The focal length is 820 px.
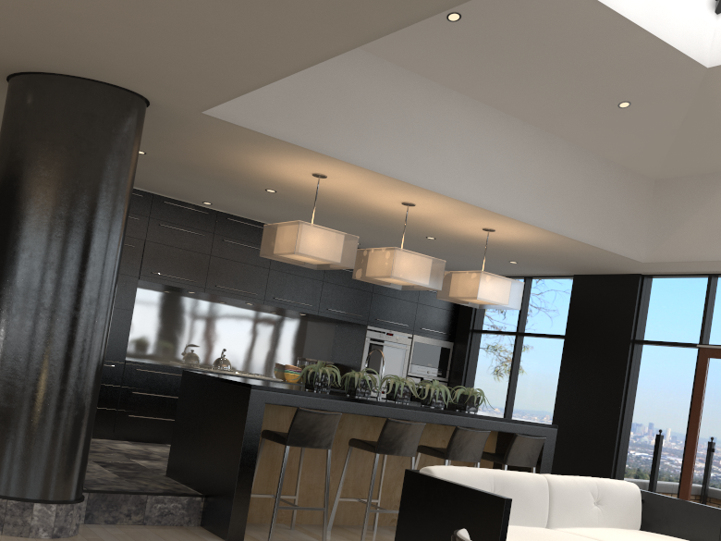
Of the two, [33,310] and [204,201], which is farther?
[204,201]

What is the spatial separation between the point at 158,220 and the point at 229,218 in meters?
0.78

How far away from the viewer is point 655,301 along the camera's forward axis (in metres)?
8.43

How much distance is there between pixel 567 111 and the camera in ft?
22.5

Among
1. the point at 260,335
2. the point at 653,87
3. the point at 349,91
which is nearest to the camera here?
the point at 349,91

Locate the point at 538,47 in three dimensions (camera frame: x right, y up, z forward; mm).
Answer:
(1282, 1593, 6051)

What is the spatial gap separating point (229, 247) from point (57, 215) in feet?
12.9

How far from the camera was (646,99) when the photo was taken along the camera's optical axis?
671cm

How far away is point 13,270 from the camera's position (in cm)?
487

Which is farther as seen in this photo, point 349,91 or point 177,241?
point 177,241

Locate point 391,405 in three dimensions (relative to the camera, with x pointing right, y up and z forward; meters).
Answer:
(0.24, -1.03, 6.14)

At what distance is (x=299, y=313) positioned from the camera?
9.52m

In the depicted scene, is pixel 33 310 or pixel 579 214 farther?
pixel 579 214

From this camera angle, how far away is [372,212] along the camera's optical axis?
7.57 metres

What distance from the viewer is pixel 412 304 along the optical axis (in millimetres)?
10236

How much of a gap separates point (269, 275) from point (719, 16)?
5018 millimetres

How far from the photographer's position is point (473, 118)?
6.67 meters

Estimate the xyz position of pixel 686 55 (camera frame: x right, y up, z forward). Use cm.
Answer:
(239, 157, 616)

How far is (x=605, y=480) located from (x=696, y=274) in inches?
134

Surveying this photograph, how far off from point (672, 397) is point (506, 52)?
3.99 metres

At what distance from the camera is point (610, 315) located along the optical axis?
28.6 ft

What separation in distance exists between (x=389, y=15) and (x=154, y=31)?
4.18ft

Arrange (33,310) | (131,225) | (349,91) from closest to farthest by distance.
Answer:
1. (33,310)
2. (349,91)
3. (131,225)
